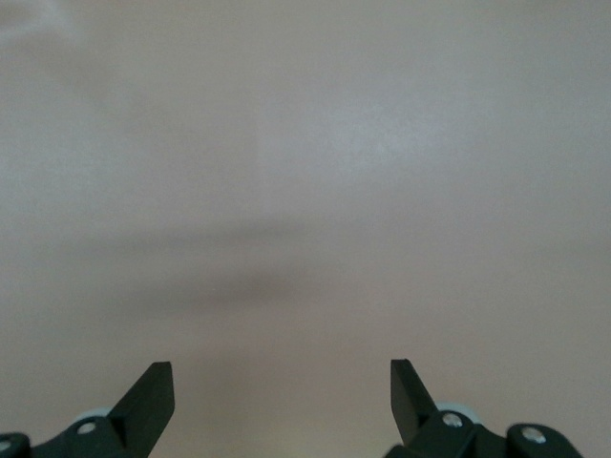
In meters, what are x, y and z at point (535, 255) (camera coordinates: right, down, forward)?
(0.381, 0.042, 0.615)

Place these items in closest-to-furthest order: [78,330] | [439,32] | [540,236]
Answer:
[439,32] < [540,236] < [78,330]

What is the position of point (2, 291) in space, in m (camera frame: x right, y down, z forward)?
(-0.537, 0.107, 0.643)

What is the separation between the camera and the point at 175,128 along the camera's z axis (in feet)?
1.955

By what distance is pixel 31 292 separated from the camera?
0.642 meters

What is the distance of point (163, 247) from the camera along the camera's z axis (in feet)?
2.053

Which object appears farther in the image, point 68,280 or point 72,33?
point 68,280

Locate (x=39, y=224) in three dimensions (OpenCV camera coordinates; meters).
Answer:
(-0.457, -0.010, 0.623)

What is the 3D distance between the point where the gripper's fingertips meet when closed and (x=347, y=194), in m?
0.465

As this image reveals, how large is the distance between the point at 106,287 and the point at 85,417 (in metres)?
0.596

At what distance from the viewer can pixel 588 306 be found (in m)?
0.627

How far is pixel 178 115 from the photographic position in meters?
0.593

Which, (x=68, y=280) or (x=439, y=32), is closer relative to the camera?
(x=439, y=32)

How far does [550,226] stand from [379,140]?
0.319m

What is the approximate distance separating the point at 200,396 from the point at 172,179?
0.390m

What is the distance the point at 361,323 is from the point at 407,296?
9.2cm

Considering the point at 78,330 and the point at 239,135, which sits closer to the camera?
the point at 239,135

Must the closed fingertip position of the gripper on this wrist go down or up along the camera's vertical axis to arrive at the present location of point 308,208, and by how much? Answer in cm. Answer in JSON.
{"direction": "up", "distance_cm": 9.6}

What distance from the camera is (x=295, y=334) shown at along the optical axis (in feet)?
2.118

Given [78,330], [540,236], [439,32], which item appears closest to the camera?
[439,32]

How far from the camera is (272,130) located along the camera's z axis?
23.37 inches

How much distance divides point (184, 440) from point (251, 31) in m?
0.722

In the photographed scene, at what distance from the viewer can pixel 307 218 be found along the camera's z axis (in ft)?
2.014

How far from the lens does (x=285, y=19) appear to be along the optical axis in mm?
568

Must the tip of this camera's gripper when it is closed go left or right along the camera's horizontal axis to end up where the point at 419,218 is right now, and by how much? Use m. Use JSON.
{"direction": "right", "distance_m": 0.195}

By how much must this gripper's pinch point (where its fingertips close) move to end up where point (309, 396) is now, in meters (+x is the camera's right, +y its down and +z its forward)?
(0.014, 0.240, 0.499)

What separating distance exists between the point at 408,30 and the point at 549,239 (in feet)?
1.351
